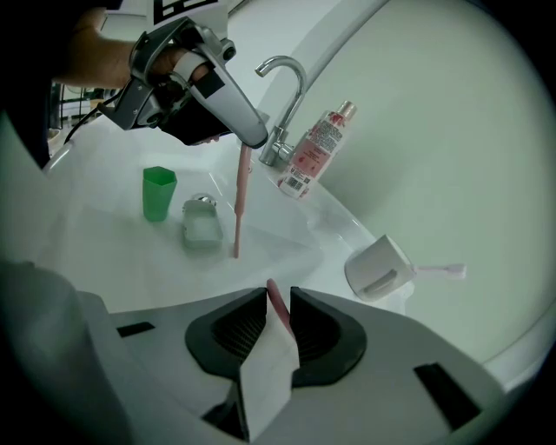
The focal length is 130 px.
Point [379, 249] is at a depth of 167 millimetres.
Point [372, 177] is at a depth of 333 millimetres.
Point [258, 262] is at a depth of 267 millimetres.
